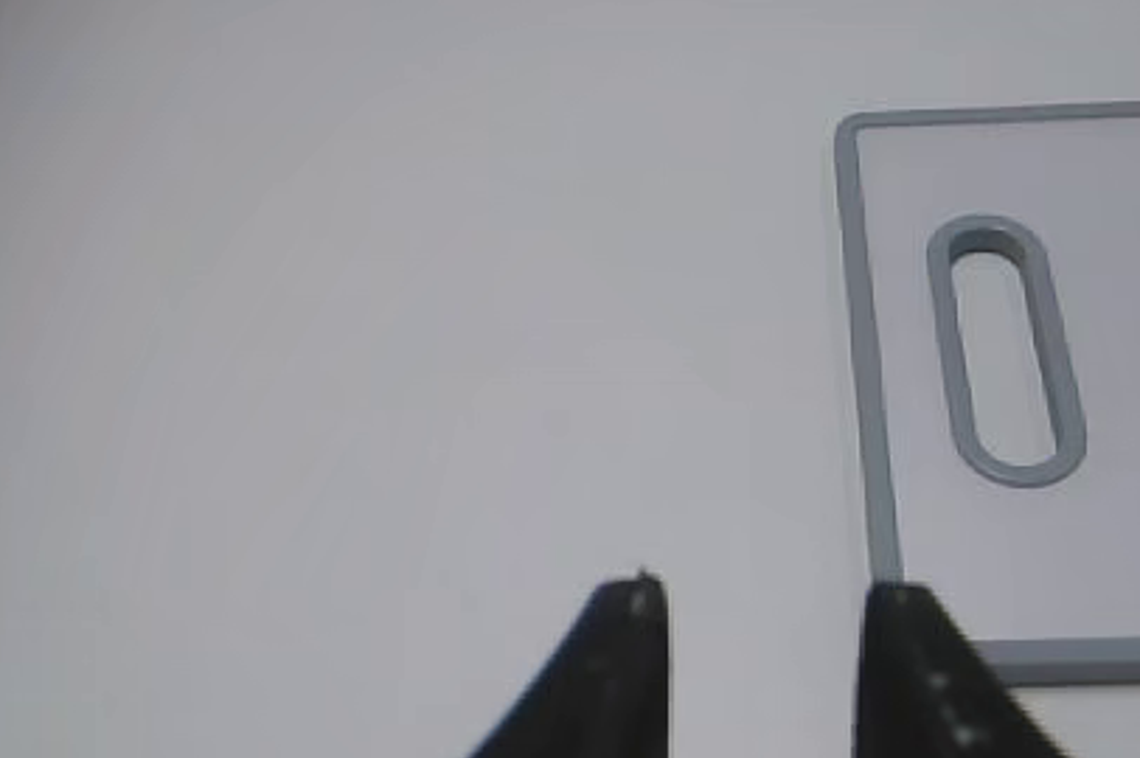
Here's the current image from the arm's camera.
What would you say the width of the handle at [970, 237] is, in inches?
1.6 in

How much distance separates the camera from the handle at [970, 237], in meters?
0.472 m

